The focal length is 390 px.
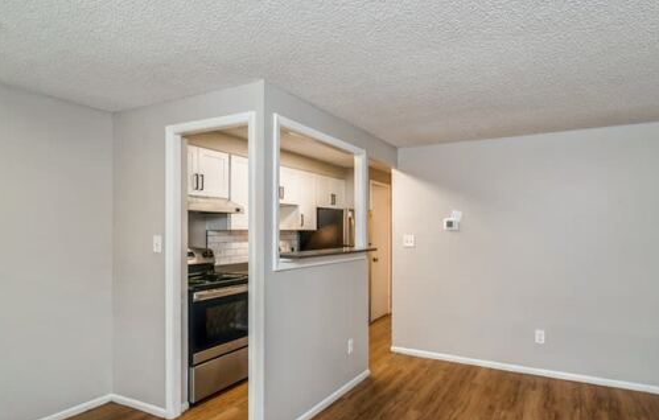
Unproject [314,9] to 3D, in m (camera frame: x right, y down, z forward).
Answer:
(-0.05, -0.84, 1.72)

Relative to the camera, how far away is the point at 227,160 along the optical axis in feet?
12.6

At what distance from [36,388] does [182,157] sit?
1.89 m

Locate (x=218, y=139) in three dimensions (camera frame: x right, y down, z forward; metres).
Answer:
(-1.02, -0.65, 3.81)

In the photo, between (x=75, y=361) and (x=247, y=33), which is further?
(x=75, y=361)

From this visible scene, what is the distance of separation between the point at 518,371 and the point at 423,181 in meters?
2.16

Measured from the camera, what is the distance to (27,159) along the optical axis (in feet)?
9.40

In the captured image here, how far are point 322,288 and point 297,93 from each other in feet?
4.73

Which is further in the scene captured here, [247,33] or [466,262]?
[466,262]

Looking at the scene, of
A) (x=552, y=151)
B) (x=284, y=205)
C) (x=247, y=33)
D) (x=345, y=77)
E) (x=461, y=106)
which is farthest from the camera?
(x=284, y=205)

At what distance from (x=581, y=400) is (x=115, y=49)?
4.04m

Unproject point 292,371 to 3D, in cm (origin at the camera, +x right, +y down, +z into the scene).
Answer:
(-25, 112, 268)

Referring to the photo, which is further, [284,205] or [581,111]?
[284,205]

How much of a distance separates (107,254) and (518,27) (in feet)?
10.6

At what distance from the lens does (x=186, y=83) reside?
2.65 meters

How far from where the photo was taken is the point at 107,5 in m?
1.76

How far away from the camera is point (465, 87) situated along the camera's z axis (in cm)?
254

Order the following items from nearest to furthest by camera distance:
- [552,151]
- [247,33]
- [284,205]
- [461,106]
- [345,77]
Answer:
1. [247,33]
2. [345,77]
3. [461,106]
4. [552,151]
5. [284,205]

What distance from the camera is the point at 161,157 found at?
9.92 feet

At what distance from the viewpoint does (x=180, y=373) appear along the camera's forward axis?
2.94 meters

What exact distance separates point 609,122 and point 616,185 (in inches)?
22.1

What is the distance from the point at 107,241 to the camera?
129 inches

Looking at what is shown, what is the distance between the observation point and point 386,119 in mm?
3300
